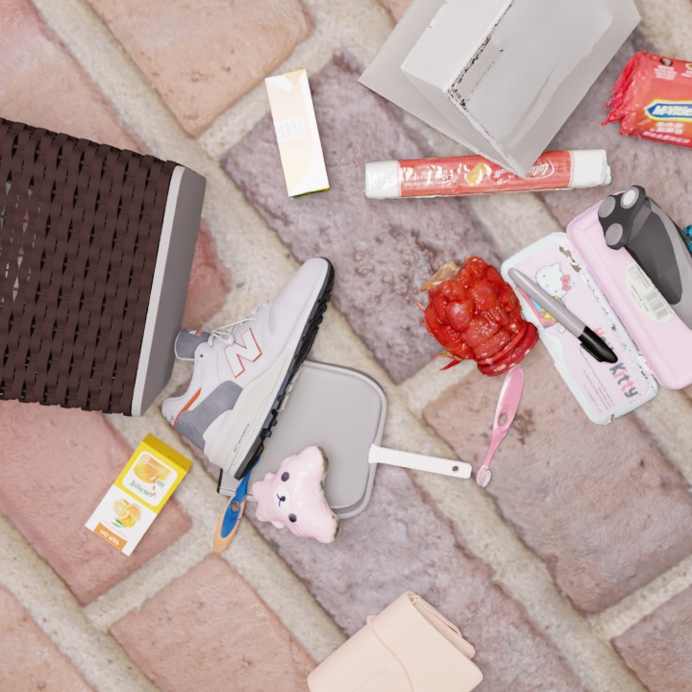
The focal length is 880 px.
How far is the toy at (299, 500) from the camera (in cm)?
91.4
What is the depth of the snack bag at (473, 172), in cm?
85.6
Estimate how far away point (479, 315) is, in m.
0.826
